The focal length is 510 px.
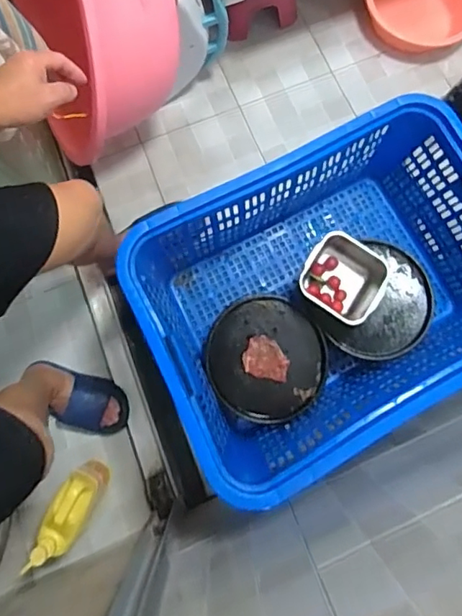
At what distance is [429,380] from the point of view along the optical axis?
841mm

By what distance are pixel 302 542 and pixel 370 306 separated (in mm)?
381

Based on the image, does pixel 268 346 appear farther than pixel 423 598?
Yes

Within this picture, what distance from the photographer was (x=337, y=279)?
3.438 feet

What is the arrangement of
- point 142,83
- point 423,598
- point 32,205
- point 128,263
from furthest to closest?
1. point 142,83
2. point 128,263
3. point 32,205
4. point 423,598

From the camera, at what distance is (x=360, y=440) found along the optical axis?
0.824 metres

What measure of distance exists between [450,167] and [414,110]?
0.440ft

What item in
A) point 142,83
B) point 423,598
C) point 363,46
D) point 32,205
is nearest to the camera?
point 423,598

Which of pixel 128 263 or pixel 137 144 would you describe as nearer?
pixel 128 263

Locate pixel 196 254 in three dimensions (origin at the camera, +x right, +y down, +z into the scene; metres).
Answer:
(-0.081, -0.142, 1.166)

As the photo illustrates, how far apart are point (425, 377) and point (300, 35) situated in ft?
3.407

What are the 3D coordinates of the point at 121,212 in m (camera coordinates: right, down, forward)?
(-0.294, -0.275, 1.334)

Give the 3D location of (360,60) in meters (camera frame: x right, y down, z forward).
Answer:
(0.380, -0.734, 1.351)

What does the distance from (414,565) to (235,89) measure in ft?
3.859

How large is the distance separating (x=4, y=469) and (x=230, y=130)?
0.932 metres

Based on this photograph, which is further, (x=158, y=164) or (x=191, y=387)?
(x=158, y=164)

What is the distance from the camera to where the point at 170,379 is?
0.840 m

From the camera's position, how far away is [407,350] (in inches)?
40.10

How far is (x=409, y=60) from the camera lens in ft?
4.357

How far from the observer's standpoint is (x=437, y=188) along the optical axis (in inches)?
39.29

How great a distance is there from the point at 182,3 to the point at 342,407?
0.835 meters

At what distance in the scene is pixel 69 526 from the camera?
1125mm

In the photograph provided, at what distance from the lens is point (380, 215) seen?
1.181 metres
